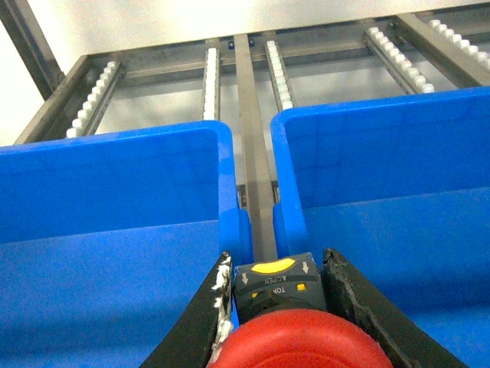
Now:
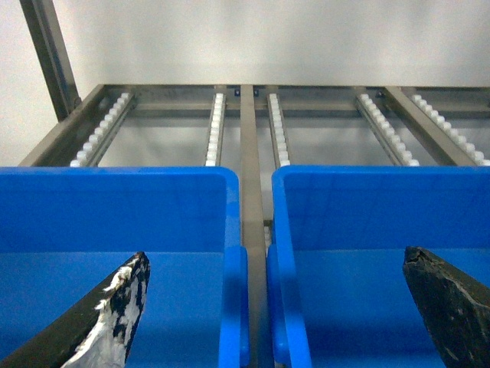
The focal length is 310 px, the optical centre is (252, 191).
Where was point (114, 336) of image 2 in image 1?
on the gripper
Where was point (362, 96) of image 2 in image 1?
[371, 29]
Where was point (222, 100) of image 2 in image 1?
[215, 55]
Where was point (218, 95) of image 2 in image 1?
[211, 50]
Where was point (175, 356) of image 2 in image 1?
hidden
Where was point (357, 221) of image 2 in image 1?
[377, 167]
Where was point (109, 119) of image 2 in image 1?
[96, 91]
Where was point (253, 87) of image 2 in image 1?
[248, 35]
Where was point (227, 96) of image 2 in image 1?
[221, 50]
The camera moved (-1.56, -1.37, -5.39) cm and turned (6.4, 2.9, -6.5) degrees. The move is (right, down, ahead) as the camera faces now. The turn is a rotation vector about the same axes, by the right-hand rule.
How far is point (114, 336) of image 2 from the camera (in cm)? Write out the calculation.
Same point in image 1: it moves with the camera, so can't triangulate
Estimated depth ≈ 7.8 cm
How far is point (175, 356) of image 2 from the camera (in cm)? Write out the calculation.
Same point in image 1: hidden, so can't triangulate
Estimated depth ≈ 37.2 cm
